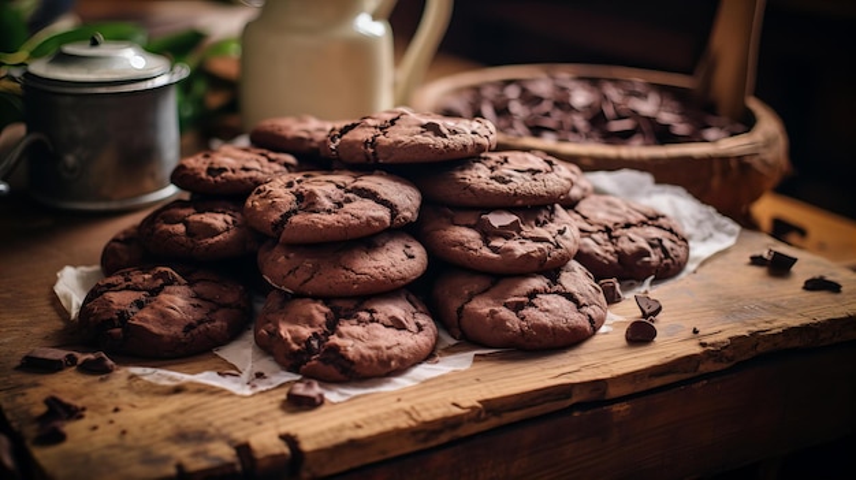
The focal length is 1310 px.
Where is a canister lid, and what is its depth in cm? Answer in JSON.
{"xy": [100, 62], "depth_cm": 72.7}
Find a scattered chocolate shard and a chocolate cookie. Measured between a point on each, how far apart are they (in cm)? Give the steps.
Scattered chocolate shard: pixel (49, 358), depth ≈ 59.0 cm
Chocolate cookie: pixel (346, 334), depth ≈ 59.0 cm
Offset across the image ≈ 13.4 cm
Depth offset = 59.0 − 59.0 = 0.0 cm
Total distance = √(offset across the image² + depth offset²) = √(13.4² + 0.0²) = 13.4 cm
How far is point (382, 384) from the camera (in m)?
0.586
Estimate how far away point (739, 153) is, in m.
0.783
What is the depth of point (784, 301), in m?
0.675
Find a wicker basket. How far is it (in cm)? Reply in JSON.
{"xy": [666, 163], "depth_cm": 77.0}
